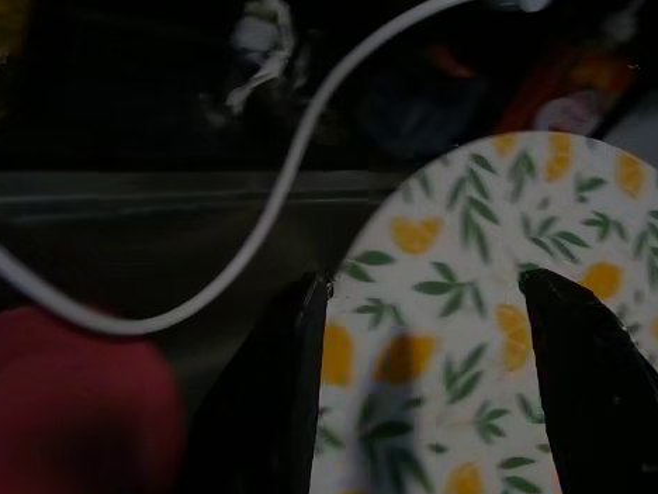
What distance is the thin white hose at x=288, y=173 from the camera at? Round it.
47 cm
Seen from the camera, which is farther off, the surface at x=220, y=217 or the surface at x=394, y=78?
the surface at x=394, y=78
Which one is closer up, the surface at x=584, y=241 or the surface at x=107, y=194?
the surface at x=584, y=241
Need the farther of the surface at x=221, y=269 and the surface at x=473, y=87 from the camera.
the surface at x=473, y=87
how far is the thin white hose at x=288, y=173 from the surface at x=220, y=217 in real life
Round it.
7 cm
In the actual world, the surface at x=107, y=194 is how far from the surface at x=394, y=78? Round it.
32 cm
